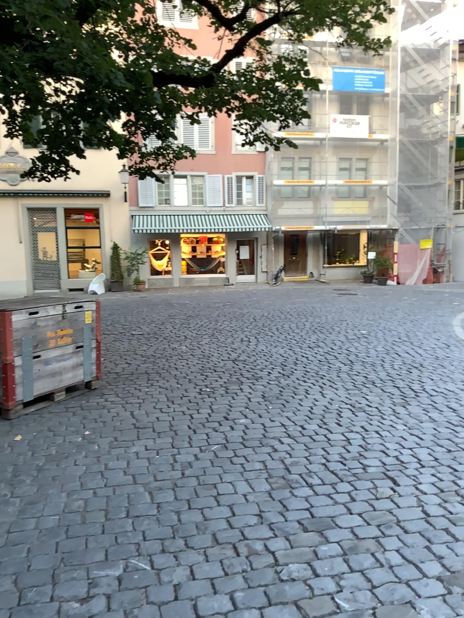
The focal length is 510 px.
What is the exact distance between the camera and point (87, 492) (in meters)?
3.04

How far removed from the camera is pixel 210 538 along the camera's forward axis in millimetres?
2547

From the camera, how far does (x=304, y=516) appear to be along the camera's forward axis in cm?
275

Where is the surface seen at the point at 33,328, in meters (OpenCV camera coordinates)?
(-1.79, 0.24, 4.66)

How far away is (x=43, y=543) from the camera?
8.27 feet

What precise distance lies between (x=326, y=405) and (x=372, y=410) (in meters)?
0.41

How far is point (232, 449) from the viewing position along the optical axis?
372cm

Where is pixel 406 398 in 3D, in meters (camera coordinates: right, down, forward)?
(1.68, 0.92, 4.91)

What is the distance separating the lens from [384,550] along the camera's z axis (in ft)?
8.01

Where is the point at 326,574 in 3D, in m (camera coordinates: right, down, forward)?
(0.42, 1.20, 2.26)

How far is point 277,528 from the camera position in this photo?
8.63ft

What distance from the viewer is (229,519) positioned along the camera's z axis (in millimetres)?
2730

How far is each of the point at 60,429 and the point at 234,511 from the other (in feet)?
6.24

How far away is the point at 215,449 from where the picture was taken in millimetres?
3717

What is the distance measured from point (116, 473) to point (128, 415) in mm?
1199

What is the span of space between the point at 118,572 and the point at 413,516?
155cm
